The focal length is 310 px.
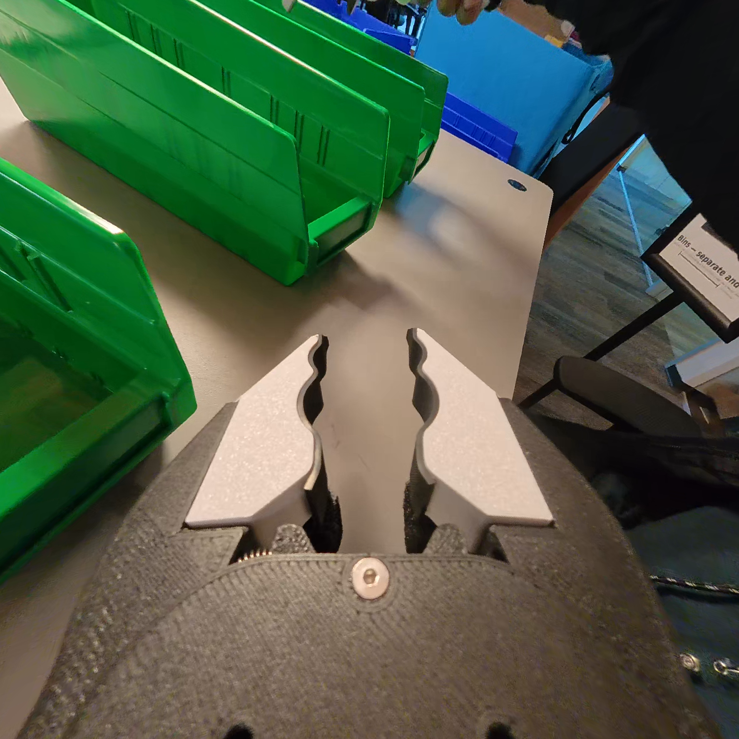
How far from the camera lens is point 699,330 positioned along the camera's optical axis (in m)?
2.479

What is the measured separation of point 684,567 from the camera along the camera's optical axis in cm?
20.4

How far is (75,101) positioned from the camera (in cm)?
20.4

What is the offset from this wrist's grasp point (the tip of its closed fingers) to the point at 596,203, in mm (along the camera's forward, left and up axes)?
(3430, -2617, 1899)

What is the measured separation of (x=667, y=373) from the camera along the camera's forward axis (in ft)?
6.451

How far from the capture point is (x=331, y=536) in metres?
0.149

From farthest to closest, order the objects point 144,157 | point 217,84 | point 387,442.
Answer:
point 217,84
point 144,157
point 387,442

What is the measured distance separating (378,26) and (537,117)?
1.498 feet

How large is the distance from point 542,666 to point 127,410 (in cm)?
13.0

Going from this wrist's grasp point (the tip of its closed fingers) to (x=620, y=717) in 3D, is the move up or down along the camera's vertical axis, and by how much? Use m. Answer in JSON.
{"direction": "down", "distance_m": 0.059}

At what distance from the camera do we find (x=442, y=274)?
303 millimetres

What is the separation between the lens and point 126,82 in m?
0.174

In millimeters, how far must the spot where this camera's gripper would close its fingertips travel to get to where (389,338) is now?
84

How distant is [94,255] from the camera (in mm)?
92

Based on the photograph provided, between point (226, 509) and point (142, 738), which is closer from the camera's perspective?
point (142, 738)

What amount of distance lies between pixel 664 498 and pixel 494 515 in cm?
30.4

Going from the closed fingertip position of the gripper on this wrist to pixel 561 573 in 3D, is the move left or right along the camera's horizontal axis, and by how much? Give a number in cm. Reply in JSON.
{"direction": "right", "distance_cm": 3.3}

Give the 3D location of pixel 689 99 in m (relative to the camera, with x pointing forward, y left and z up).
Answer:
(0.250, -0.258, 0.217)

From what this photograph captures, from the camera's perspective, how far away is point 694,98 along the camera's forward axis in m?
0.247

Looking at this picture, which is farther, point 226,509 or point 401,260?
point 401,260

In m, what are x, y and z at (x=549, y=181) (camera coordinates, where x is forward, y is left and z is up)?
(1.125, -0.655, 0.681)

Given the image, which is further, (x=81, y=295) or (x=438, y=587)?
(x=81, y=295)

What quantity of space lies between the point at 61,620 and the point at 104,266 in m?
0.125

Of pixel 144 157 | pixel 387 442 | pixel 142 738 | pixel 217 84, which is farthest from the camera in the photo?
pixel 217 84

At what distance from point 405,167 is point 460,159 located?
241mm

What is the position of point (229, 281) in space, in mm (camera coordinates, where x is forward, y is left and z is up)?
(221, 99, 63)

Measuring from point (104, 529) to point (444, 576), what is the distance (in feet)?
0.483
